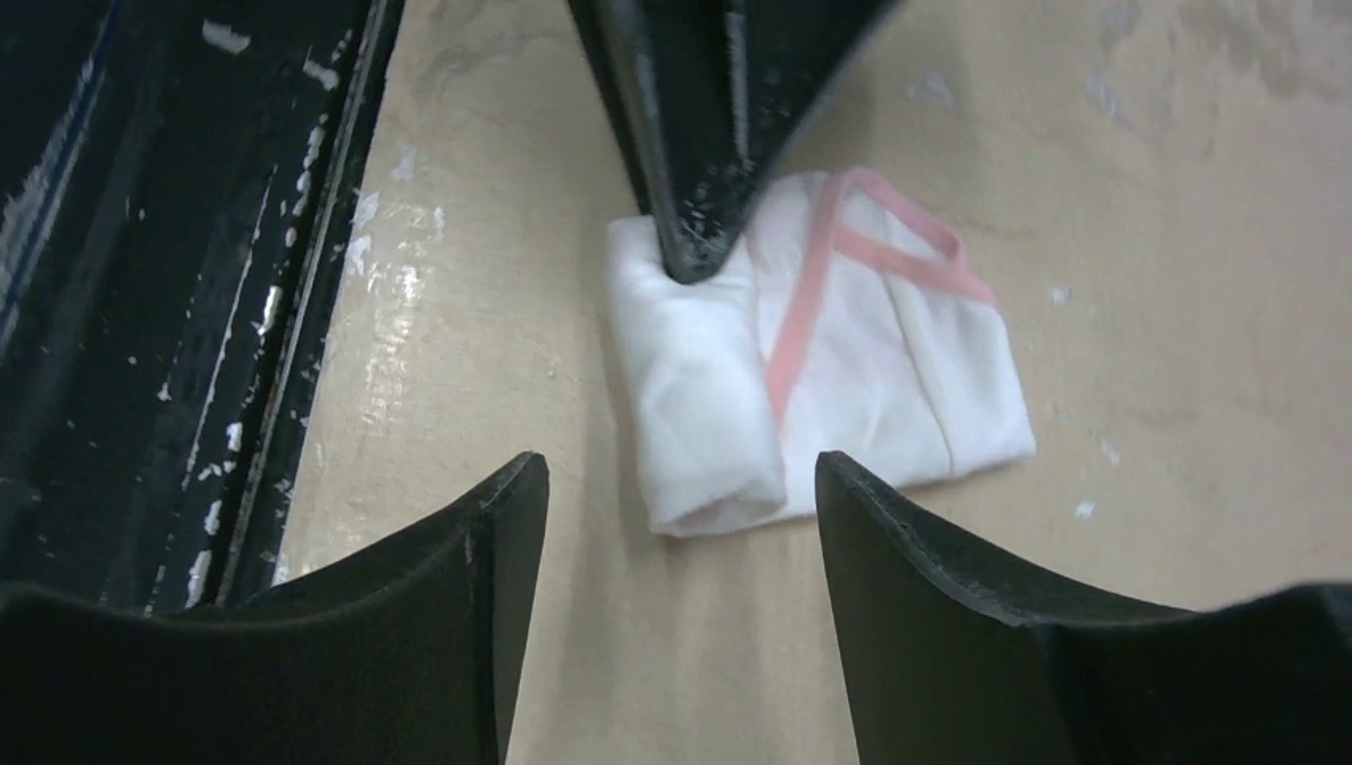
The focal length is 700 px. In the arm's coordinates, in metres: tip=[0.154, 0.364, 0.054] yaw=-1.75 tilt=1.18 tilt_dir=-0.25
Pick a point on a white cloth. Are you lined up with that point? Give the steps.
White cloth: pixel (833, 349)
Where the gripper would land if lowered straight down: (669, 477)
Offset right in the image ≈ 0.055 m
Offset up in the image ≈ 0.045 m
Image right, in the arm's axes = (cos(yaw), sin(yaw)) = (cos(-1.75), sin(-1.75)) = (-0.178, -0.984)
Image up, in the arm's axes = (-sin(yaw), cos(yaw)) = (0.984, -0.178)
Move = offset right * image right + offset up * image up = 0.055 * (-0.178, -0.984) + 0.045 * (0.984, -0.178) = (0.034, -0.062) m
Target = tip + move = (0.154, 0.364) + (0.034, -0.062) = (0.188, 0.302) m
Distance to move = sqrt(0.034^2 + (-0.062)^2) = 0.071 m
Lined up (within 0.02 m)? 0.071 >= 0.02, so no
